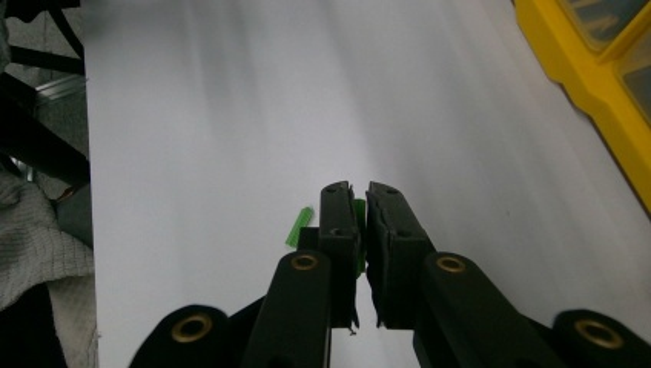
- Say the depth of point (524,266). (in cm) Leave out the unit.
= 17.4
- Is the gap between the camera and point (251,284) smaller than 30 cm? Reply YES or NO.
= YES
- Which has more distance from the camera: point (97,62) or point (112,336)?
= point (97,62)
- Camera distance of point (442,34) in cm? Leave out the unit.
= 22.7
